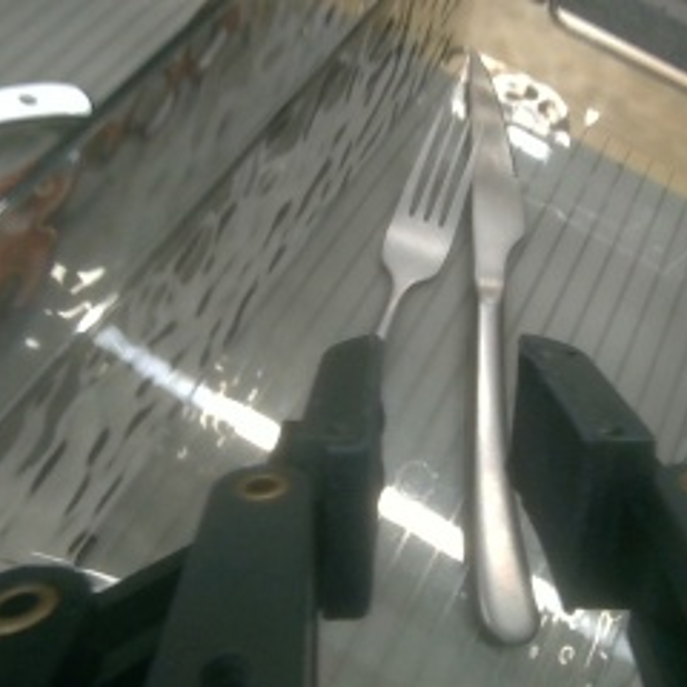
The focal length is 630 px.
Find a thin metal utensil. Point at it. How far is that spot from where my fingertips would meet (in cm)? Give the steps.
Where the fingertips would meet: at (443, 380), depth ≈ 11.2 cm
Thin metal utensil: at (433, 193), depth ≈ 24.0 cm
Ahead = object depth − fingertip depth = 24.0 − 11.2 = 12.8 cm
Right of the fingertips ≈ 0.6 cm
Down from the fingertips ≈ -6.5 cm
Distance = √(ahead² + right² + down²) = √(12.8² + 0.6² + (-6.5)²) = 14.4 cm
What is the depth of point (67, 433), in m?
0.14
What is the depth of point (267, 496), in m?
0.07
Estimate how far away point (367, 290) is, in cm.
22.0
